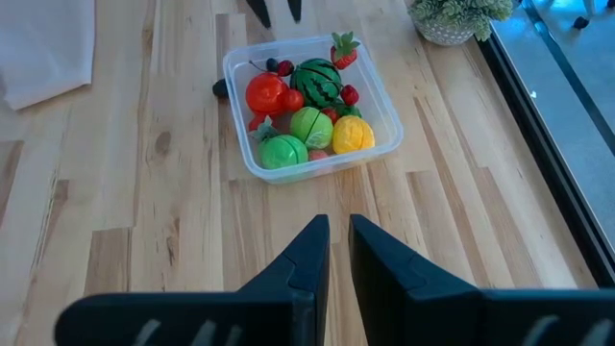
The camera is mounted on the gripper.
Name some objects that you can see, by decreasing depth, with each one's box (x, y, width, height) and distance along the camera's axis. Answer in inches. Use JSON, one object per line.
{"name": "white cloth", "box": [0, 0, 95, 110], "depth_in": 17.2}
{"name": "red toy cherry", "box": [340, 85, 19, 21], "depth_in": 15.8}
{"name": "toy strawberry", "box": [332, 100, 30, 18], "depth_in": 15.6}
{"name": "red toy cherry", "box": [278, 61, 16, 16], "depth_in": 15.3}
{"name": "toy strawberry", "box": [331, 32, 29, 38], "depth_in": 15.3}
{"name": "toy strawberry", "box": [249, 115, 31, 27], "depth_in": 15.2}
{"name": "red toy tomato", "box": [246, 72, 42, 47], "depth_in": 15.2}
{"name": "clear plastic container", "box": [223, 36, 181, 148], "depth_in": 15.0}
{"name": "toy watermelon", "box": [290, 59, 51, 50], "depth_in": 14.8}
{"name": "red toy tomato", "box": [283, 89, 21, 22], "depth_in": 14.8}
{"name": "yellow toy pumpkin", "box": [332, 115, 43, 39], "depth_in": 14.6}

